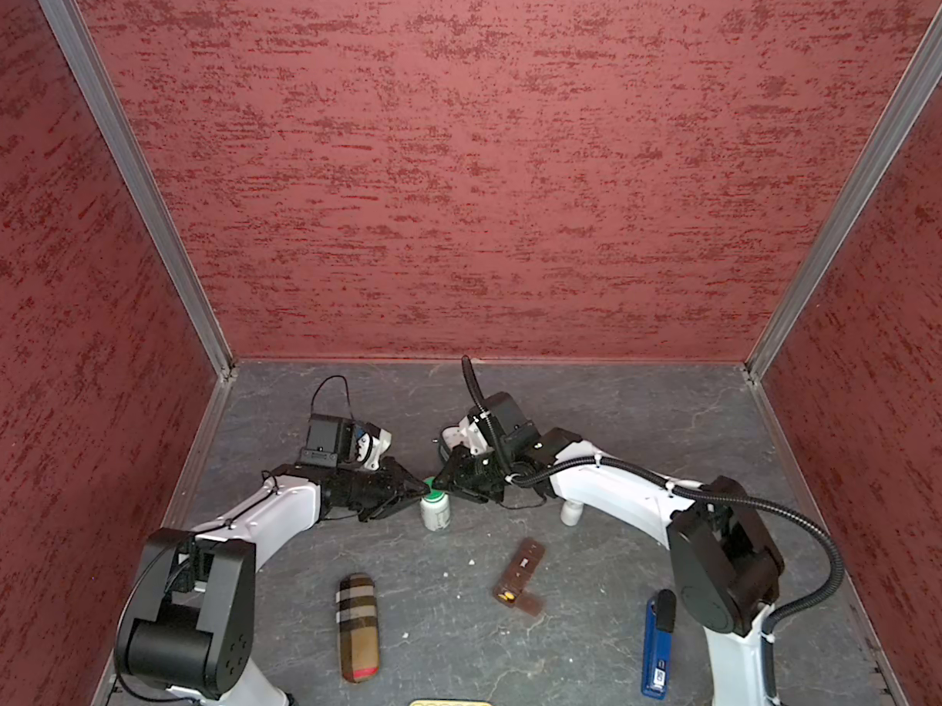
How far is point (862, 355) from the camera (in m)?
0.95
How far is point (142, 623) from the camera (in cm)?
47.1
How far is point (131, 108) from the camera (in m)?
0.86
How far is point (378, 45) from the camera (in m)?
0.78
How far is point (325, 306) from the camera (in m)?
1.16
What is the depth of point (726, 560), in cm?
52.5
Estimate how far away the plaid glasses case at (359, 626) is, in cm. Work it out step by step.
Actual span ≈ 15.9 cm
Edge pixels: (356, 572), (362, 681)
Span in pixels = √((362 − 356)² + (681 − 572)²) = 109 px
Focal length ≈ 560 px
Distance from the camera = focal length × actual span / span in pixels = 560 × 15.9 / 109 = 81.7 cm
